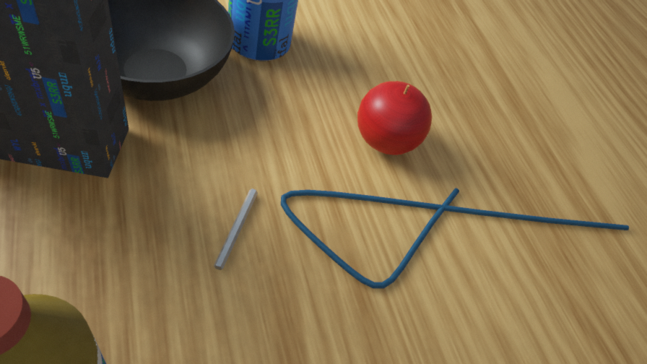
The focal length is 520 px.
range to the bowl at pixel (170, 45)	564 mm
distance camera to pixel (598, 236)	526 mm
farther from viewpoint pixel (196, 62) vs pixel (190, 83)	Pixel (196, 62)
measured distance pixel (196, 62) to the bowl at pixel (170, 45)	38 mm
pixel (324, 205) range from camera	484 mm
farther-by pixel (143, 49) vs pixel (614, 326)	89 mm
